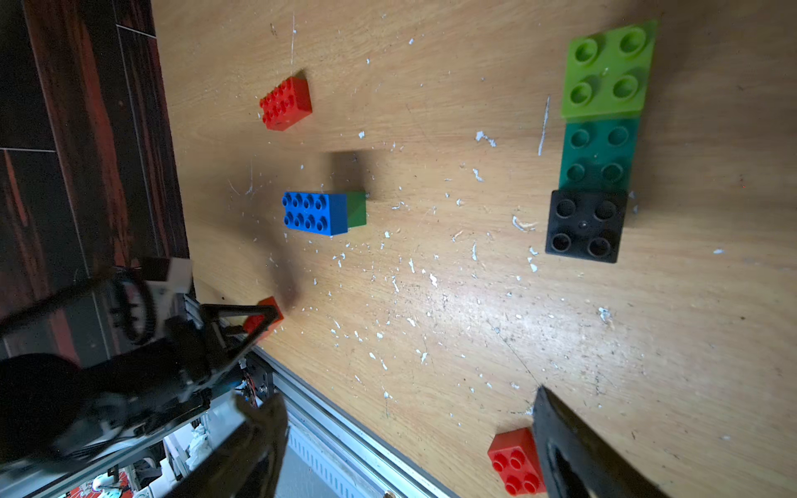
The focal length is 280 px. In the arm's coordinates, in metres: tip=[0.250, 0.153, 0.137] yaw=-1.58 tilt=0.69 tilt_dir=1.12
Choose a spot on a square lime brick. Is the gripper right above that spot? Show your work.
Square lime brick: pixel (608, 71)
Where the gripper would land: (515, 294)
Error right in the picture ≈ 0.041 m
Error up in the picture ≈ 0.115 m
Picture right, in the arm's axes = (cos(yaw), sin(yaw)) = (cos(-1.58), sin(-1.58)) = (-0.009, -1.000)
Picture up, in the arm's axes = (-sin(yaw), cos(yaw)) = (1.000, -0.009)
Move = error right * picture right + error up * picture up = 0.041 * (-0.009, -1.000) + 0.115 * (1.000, -0.009) = (0.115, -0.042) m
New position = tip + move = (0.250, 0.153) + (0.115, -0.042) = (0.365, 0.111) m
Length of the move = sqrt(0.115^2 + (-0.042)^2) = 0.122 m
Lined up (within 0.02 m)? 0.122 >= 0.02, so no
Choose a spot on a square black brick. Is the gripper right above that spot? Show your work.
Square black brick: pixel (584, 226)
Where the gripper would land: (515, 294)
Error right in the picture ≈ 0.040 m
Error up in the picture ≈ 0.052 m
Picture right, in the arm's axes = (cos(yaw), sin(yaw)) = (cos(-1.58), sin(-1.58)) = (-0.009, -1.000)
Picture up, in the arm's axes = (-sin(yaw), cos(yaw)) = (1.000, -0.009)
Move = error right * picture right + error up * picture up = 0.040 * (-0.009, -1.000) + 0.052 * (1.000, -0.009) = (0.052, -0.040) m
New position = tip + move = (0.250, 0.153) + (0.052, -0.040) = (0.302, 0.113) m
Length of the move = sqrt(0.052^2 + (-0.040)^2) = 0.066 m
Lined up (within 0.02 m)? 0.066 >= 0.02, so no
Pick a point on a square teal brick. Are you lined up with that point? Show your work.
Square teal brick: pixel (597, 155)
Where the gripper would land: (515, 294)
Error right in the picture ≈ 0.039 m
Error up in the picture ≈ 0.085 m
Picture right, in the arm's axes = (cos(yaw), sin(yaw)) = (cos(-1.58), sin(-1.58)) = (-0.009, -1.000)
Picture up, in the arm's axes = (-sin(yaw), cos(yaw)) = (1.000, -0.009)
Move = error right * picture right + error up * picture up = 0.039 * (-0.009, -1.000) + 0.085 * (1.000, -0.009) = (0.085, -0.040) m
New position = tip + move = (0.250, 0.153) + (0.085, -0.040) = (0.335, 0.113) m
Length of the move = sqrt(0.085^2 + (-0.040)^2) = 0.094 m
Lined up (within 0.02 m)? 0.094 >= 0.02, so no
